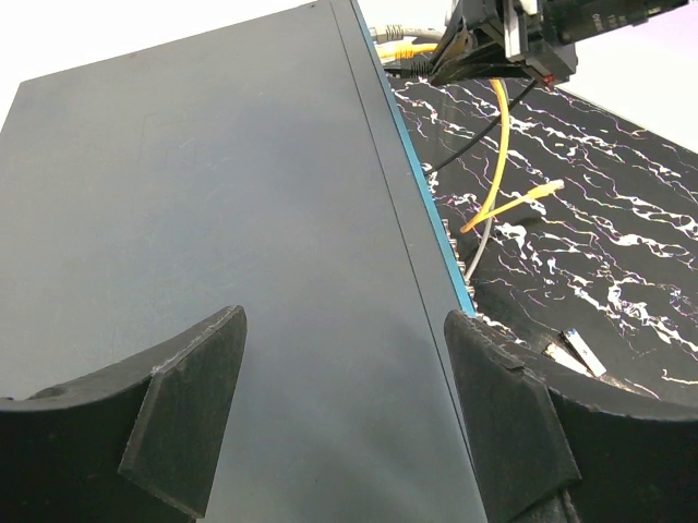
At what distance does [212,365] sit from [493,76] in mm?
277

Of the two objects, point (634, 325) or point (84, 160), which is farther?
point (634, 325)

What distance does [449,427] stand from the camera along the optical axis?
16.3 cm

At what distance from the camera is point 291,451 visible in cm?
16.9

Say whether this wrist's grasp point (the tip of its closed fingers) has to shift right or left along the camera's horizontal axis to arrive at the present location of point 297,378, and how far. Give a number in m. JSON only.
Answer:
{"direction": "left", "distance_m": 0.021}

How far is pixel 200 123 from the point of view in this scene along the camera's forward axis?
0.286 metres

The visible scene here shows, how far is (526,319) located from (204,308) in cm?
41.1

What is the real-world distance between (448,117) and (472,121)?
37 mm

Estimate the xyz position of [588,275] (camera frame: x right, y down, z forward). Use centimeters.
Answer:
(29.3, 1.2, 52.1)

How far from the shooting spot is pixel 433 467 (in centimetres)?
15.7

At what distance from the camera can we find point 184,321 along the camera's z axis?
20.8cm

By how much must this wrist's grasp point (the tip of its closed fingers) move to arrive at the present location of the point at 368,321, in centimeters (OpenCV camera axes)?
(1.0, 0.6, 4.2)

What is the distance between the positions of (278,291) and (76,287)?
0.383 ft

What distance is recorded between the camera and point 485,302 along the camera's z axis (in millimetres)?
522

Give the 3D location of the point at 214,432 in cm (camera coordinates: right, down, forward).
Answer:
(-3.8, 4.7, 11.8)

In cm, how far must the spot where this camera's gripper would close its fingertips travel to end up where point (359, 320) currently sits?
4.4

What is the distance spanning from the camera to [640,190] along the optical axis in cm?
56.3

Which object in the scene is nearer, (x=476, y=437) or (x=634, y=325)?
(x=476, y=437)

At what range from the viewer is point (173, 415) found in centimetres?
9.2

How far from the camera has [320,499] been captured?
159 millimetres

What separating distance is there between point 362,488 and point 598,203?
545 millimetres

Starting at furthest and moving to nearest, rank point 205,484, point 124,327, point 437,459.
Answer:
point 124,327 → point 437,459 → point 205,484

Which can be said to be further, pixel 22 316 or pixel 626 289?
pixel 626 289

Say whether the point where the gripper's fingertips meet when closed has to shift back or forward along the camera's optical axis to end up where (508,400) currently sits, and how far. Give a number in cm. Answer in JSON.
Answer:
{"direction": "back", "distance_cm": 5.5}

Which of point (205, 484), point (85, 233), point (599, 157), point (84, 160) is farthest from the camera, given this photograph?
point (599, 157)

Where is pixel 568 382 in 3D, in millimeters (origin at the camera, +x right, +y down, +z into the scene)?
(44, 23, 84)

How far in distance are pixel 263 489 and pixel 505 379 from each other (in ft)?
0.375
